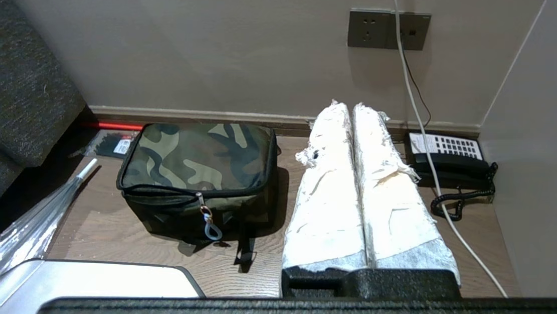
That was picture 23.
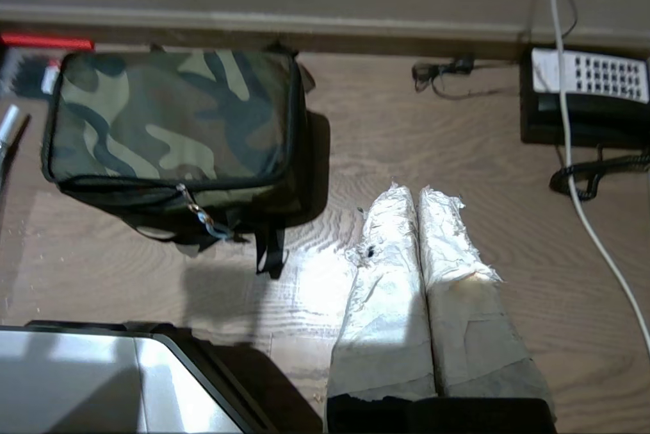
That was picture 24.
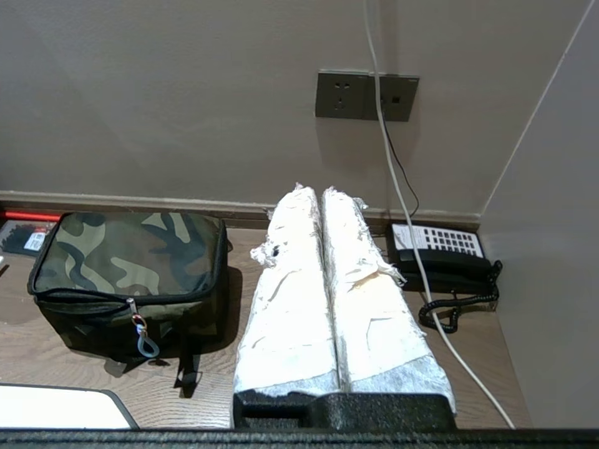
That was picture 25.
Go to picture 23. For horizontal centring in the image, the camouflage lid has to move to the right.
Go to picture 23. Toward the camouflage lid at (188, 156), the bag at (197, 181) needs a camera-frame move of 3.4 cm left, 5.0 cm up and 3.5 cm forward.
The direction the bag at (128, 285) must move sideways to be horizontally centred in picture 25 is right.
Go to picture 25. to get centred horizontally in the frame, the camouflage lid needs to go right.
